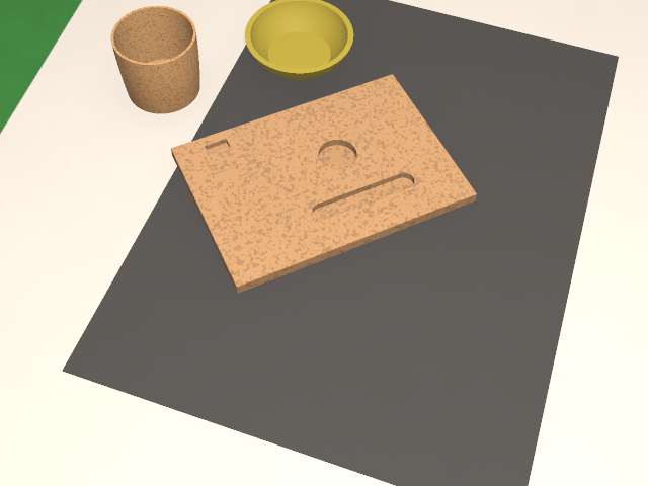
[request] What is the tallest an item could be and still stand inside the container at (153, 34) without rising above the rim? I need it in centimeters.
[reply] 4.9cm
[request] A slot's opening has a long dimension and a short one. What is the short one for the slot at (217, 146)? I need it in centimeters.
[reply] 0.7cm
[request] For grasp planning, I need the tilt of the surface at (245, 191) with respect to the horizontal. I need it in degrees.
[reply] 0°
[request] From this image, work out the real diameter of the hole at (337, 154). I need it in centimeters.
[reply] 2.7cm
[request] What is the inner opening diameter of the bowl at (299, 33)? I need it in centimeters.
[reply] 7.4cm
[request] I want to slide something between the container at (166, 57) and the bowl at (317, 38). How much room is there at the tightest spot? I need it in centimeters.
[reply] 3.7cm
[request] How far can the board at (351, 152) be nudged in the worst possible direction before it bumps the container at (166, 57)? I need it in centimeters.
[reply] 3.8cm
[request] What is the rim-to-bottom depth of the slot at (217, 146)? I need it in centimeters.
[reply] 0.4cm
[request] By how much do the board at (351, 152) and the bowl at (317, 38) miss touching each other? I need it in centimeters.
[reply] 1.6cm
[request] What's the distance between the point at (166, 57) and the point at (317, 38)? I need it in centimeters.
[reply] 11.8cm
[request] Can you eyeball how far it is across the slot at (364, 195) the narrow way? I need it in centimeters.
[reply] 1.4cm
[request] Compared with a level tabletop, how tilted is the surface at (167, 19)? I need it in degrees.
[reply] 89°
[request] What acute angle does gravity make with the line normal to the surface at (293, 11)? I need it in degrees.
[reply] 60°
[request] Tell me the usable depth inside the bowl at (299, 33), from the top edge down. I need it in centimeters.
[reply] 2.0cm
